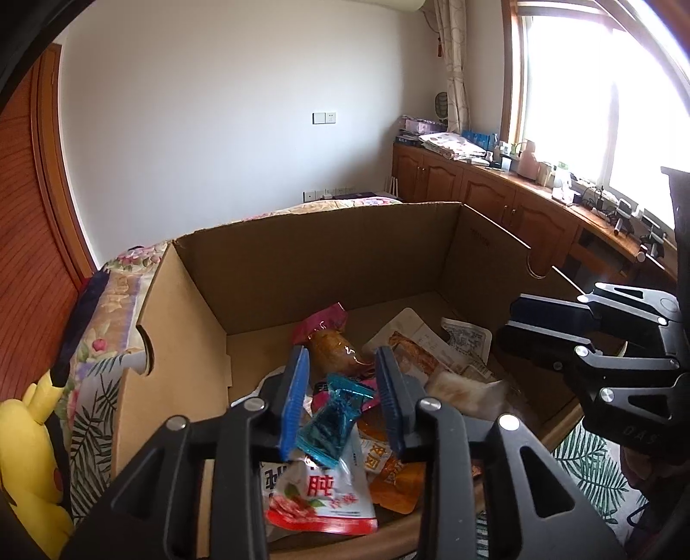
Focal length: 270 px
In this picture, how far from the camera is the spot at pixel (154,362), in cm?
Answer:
11.9
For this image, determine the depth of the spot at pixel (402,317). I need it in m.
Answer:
0.264
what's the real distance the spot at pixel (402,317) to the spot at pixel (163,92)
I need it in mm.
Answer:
1883
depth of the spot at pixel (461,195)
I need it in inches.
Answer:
57.2
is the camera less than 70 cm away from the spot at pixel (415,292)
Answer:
yes
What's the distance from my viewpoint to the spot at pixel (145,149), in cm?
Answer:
119.4
